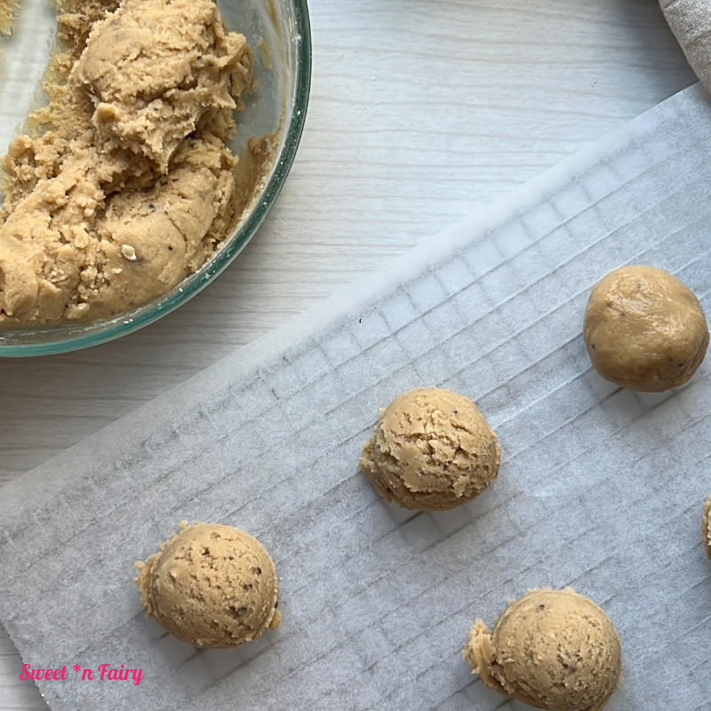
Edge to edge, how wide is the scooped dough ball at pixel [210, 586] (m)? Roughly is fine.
0.05 meters
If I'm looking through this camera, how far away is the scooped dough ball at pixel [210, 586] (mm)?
400 millimeters
